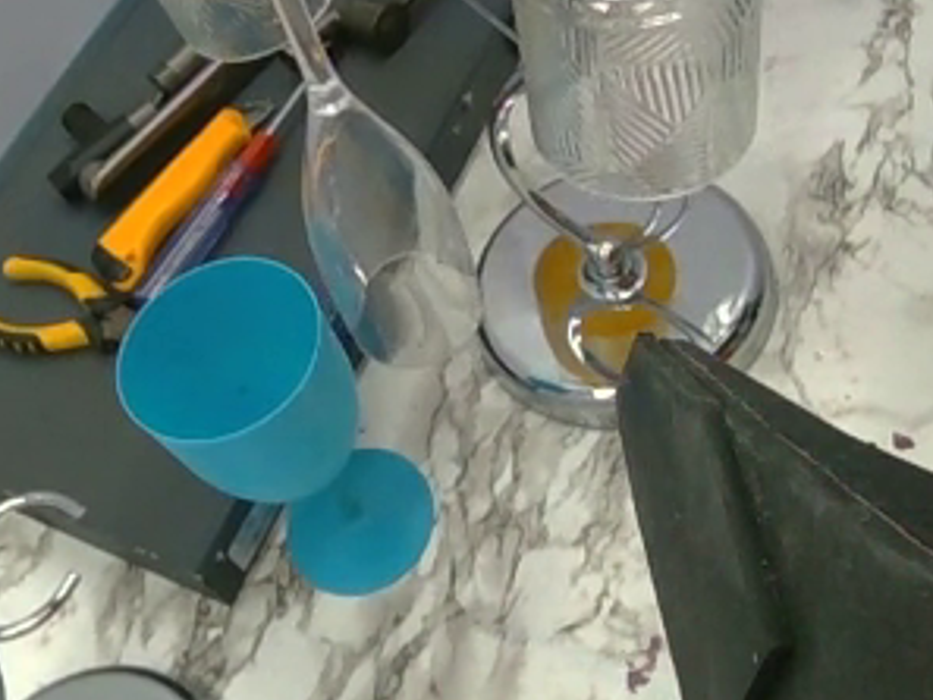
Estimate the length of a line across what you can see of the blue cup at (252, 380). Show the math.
True size ≈ 10.1 cm
Edge pixels: (156, 295), (344, 462)
Apparent size = √((344 − 156)² + (462 − 295)²) = 251 px
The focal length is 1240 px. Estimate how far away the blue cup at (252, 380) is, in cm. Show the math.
Distance from the camera = focal length × true size ÷ apparent size = 1240 × 10.1 ÷ 251 = 49.9 cm
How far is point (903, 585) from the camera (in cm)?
8.2
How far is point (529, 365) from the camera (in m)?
0.592
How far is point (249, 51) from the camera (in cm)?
35.3
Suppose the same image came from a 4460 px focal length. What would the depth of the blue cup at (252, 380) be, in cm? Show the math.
Distance from the camera = focal length × true size ÷ apparent size = 4460 × 10.1 ÷ 251 = 179.5 cm
